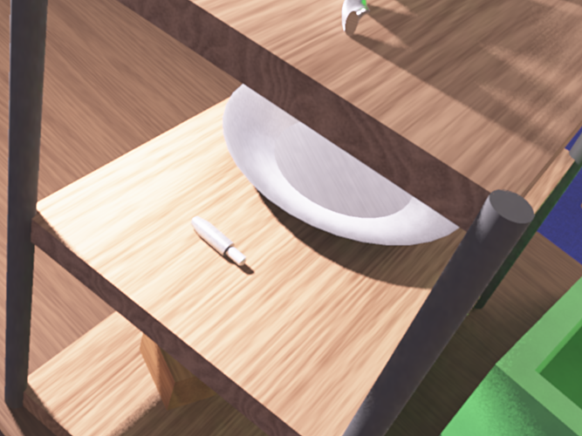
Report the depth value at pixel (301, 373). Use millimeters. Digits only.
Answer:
354
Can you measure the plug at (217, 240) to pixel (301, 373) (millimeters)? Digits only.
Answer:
84
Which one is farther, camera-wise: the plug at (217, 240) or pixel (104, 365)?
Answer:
pixel (104, 365)
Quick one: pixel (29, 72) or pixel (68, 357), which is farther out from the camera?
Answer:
pixel (68, 357)
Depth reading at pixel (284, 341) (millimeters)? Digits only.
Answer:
365
